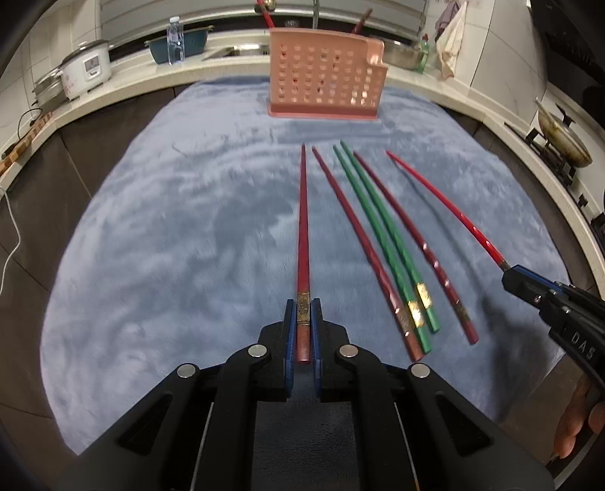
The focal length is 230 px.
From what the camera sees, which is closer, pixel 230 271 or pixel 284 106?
pixel 230 271

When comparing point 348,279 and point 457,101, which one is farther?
point 457,101

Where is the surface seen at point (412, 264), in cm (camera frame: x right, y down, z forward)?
(8.7, 1.5, 17.1)

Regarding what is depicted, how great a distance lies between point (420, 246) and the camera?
187mm

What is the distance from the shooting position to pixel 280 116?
1.047ft

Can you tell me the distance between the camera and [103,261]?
146 millimetres

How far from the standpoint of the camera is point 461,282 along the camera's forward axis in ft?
0.556

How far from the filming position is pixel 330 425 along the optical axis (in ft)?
0.348

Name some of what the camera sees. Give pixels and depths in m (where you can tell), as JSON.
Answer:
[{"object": "pink perforated holder", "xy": [324, 81], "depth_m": 0.281}, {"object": "rice cooker", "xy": [85, 68]}, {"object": "blue cloth", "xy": [170, 226], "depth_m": 0.174}, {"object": "white cable", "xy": [19, 238]}, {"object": "dark red chopstick", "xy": [303, 226], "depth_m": 0.185}, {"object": "stove", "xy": [547, 150]}]

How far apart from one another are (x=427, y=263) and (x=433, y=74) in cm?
112.4

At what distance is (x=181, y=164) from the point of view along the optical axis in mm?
230

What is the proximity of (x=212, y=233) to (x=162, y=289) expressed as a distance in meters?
0.060

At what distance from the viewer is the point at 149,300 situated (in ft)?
0.456

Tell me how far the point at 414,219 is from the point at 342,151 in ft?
0.397

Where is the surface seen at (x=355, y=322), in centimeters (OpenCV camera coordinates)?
(3.5, 5.1, 14.7)

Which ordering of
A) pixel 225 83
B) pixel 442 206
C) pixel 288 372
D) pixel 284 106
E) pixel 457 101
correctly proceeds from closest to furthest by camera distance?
pixel 288 372, pixel 442 206, pixel 284 106, pixel 225 83, pixel 457 101

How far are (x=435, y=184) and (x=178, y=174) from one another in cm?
29.8

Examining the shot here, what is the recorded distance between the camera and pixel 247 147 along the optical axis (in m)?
0.255
